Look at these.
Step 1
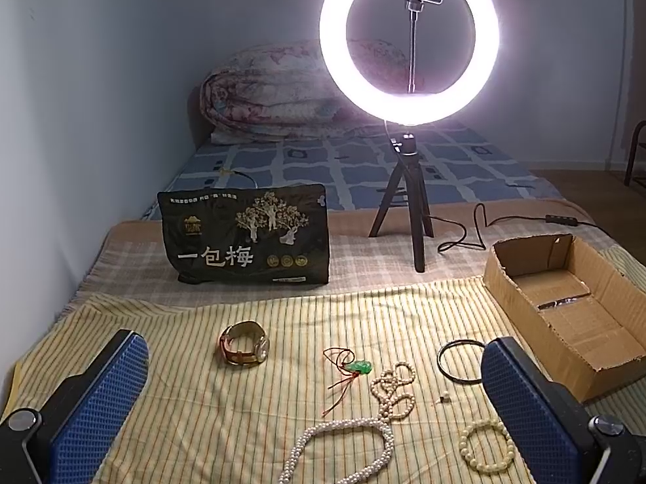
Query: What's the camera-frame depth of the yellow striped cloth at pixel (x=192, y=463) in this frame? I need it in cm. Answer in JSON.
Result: {"answer_cm": 31.5}
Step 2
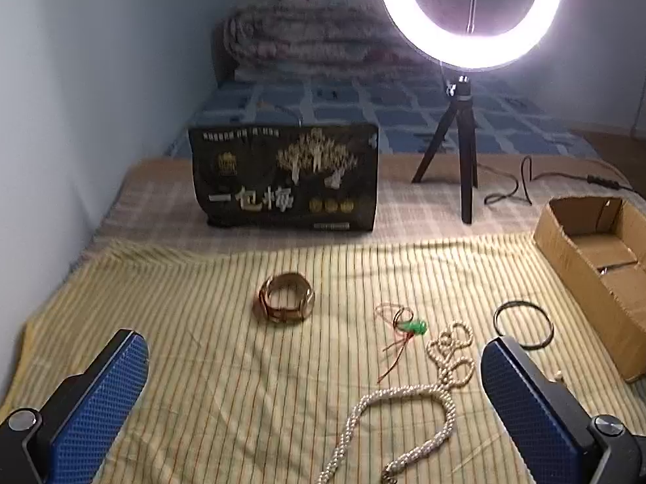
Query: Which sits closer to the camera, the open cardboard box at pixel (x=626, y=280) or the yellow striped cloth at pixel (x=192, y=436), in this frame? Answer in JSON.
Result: {"answer": "yellow striped cloth"}
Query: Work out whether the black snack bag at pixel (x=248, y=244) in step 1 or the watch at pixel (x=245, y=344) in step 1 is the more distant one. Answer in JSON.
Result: {"answer": "black snack bag"}
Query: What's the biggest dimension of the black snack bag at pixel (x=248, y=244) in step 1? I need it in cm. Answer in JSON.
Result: {"answer_cm": 23.9}
